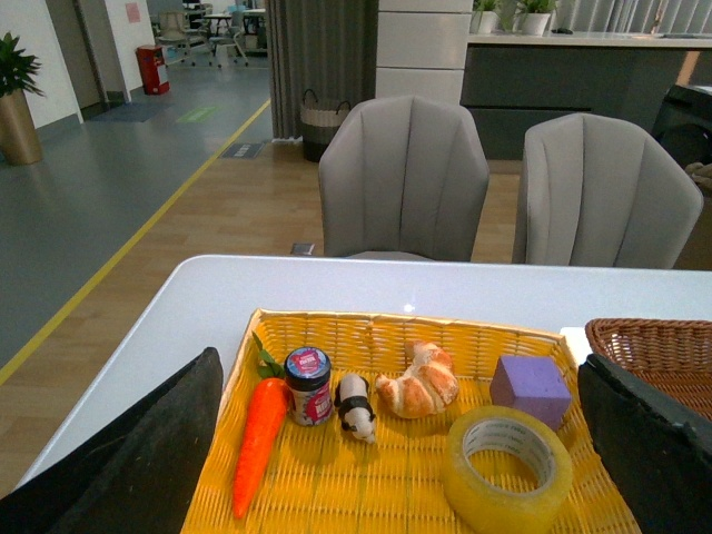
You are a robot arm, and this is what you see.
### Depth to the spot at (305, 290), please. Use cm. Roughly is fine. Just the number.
74

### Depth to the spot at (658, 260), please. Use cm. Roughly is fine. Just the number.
109

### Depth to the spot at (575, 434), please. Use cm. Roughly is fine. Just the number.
46

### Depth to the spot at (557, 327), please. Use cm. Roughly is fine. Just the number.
65

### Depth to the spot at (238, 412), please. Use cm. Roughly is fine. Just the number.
45

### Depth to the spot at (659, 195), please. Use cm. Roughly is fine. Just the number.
104

